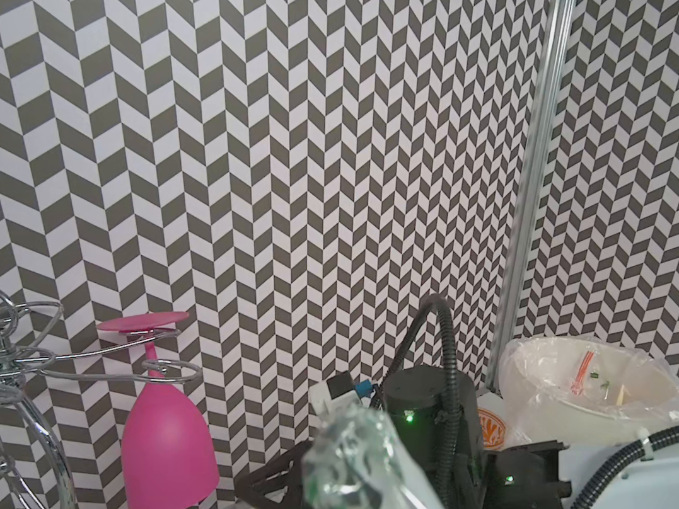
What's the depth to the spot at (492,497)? Estimated at 26.9 centimeters.
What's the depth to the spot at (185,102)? Estimated at 46.1 centimeters.
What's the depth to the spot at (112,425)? Estimated at 48.6 centimeters.
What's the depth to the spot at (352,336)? Estimated at 63.7 centimeters.
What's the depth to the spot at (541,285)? Estimated at 77.7 centimeters.
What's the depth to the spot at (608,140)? Estimated at 67.1 centimeters.
